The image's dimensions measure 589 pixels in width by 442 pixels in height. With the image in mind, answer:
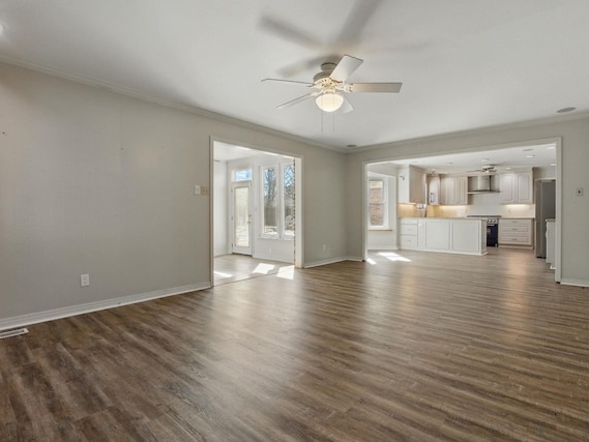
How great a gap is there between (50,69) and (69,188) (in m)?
1.22

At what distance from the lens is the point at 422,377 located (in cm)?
210

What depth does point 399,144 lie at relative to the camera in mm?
6628

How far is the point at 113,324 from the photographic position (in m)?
3.24

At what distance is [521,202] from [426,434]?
1073 cm

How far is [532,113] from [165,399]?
5.75 m

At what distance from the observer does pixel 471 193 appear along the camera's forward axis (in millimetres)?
10718

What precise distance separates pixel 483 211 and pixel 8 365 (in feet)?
39.8

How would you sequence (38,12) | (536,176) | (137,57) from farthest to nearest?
(536,176), (137,57), (38,12)

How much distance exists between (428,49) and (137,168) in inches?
138

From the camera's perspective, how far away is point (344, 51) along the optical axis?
114 inches

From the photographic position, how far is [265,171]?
789cm

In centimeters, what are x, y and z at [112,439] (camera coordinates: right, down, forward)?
(-90, 108, 160)

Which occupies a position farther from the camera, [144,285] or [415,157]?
[415,157]

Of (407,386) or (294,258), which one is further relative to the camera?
(294,258)

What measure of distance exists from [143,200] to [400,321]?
3.38m

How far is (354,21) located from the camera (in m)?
2.43

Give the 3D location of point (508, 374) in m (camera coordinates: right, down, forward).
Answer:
(1.47, 1.05, 2.11)

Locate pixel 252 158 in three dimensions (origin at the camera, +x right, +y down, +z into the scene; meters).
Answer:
(-1.08, -1.59, 8.14)

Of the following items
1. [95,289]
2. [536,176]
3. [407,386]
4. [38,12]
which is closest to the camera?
[407,386]

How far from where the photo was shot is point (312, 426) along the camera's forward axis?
1640mm

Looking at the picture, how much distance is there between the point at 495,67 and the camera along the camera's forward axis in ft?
10.3
